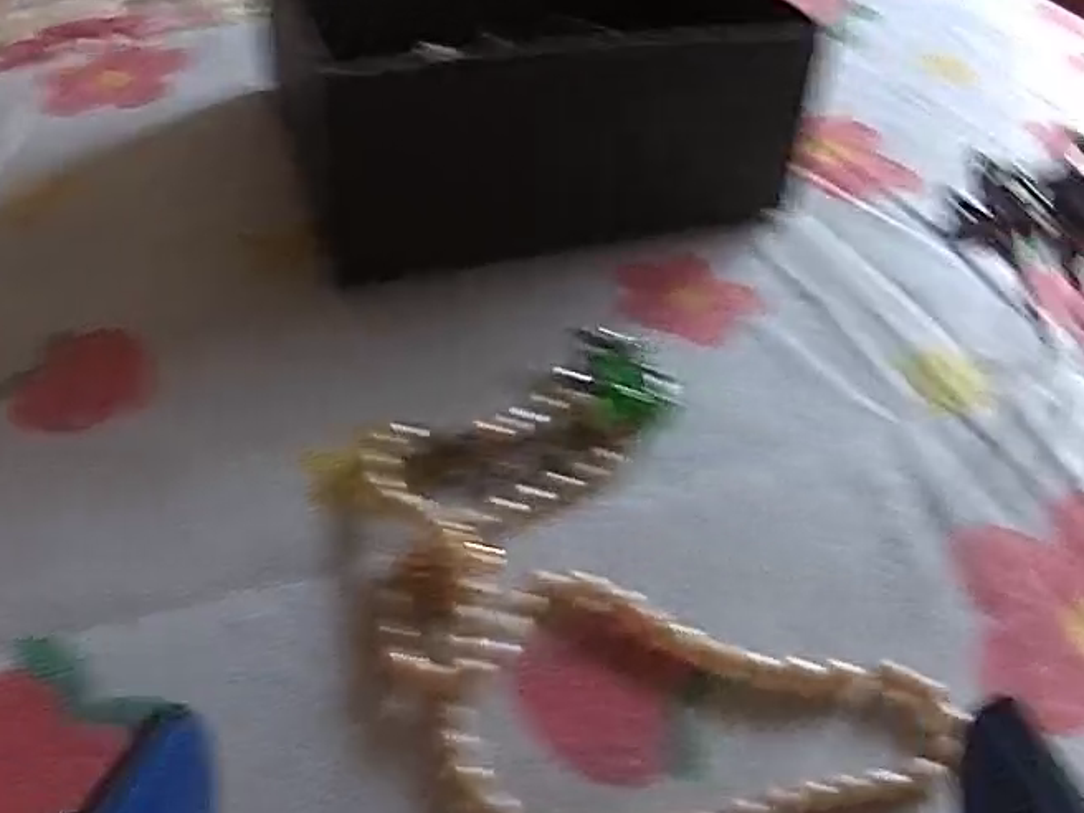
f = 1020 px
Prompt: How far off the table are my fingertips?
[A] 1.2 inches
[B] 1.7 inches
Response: A

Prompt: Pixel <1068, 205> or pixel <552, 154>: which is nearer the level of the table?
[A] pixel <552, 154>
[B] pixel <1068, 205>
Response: A

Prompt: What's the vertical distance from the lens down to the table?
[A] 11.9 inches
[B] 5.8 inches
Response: B

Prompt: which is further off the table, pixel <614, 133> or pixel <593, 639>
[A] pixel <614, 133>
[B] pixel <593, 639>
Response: A

